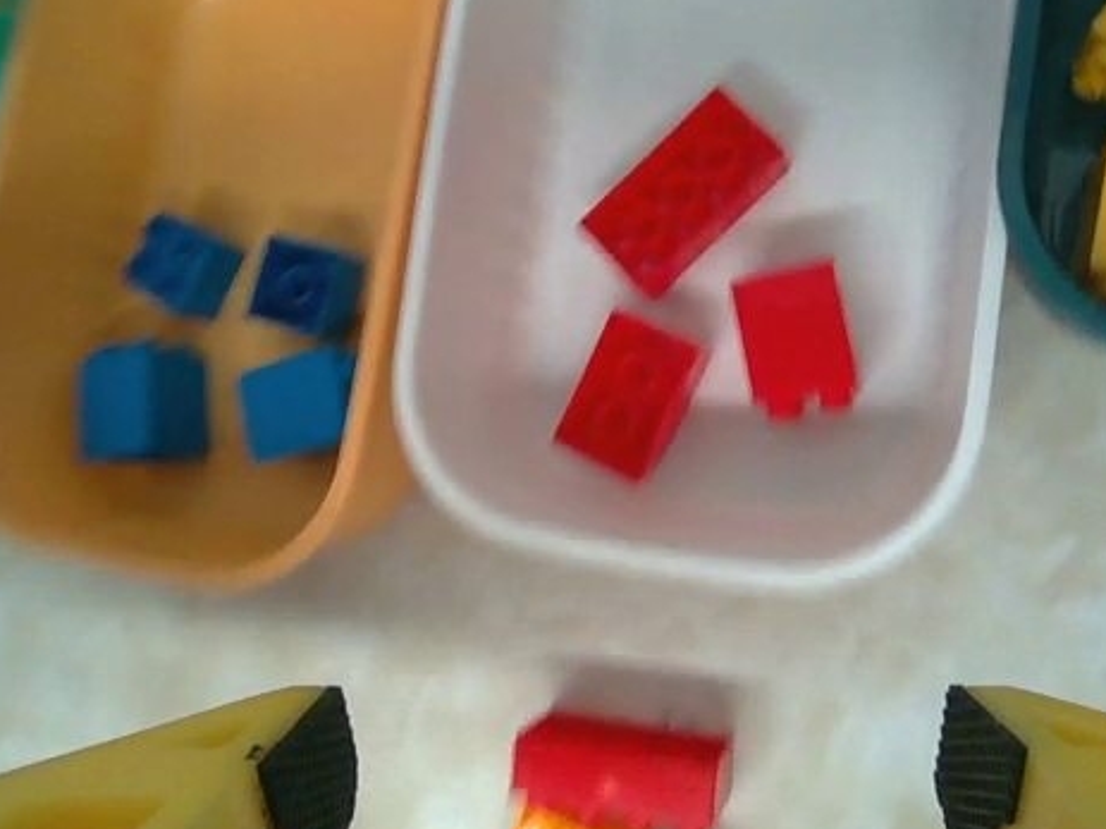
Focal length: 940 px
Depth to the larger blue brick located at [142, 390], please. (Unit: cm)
33.3
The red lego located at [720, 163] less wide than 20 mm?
Nope.
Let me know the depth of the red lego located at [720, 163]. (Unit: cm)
29.8
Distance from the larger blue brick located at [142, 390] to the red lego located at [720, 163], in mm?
218
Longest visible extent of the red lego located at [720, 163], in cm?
6.2
